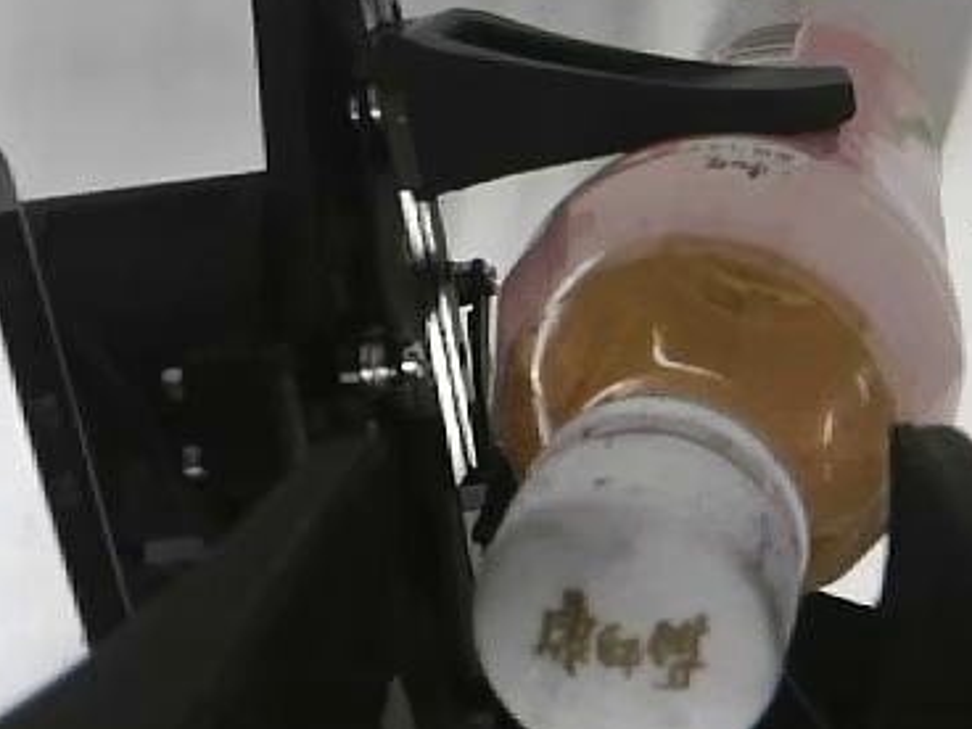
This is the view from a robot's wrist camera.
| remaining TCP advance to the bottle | 2.8 centimeters |
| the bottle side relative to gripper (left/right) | right |
